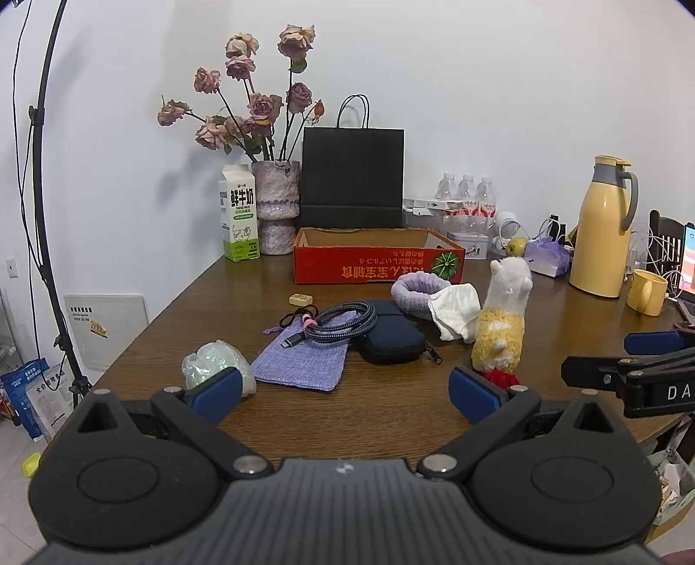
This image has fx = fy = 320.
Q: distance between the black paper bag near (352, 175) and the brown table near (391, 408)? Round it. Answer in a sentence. My estimate is 0.61 m.
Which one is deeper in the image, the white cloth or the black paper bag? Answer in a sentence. It's the black paper bag.
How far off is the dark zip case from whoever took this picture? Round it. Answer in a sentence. It's about 0.35 m away.
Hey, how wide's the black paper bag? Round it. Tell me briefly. About 0.25 m, judging by the image.
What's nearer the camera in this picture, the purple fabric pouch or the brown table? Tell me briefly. The brown table.
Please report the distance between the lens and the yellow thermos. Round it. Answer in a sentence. The camera is 0.51 m from the yellow thermos.
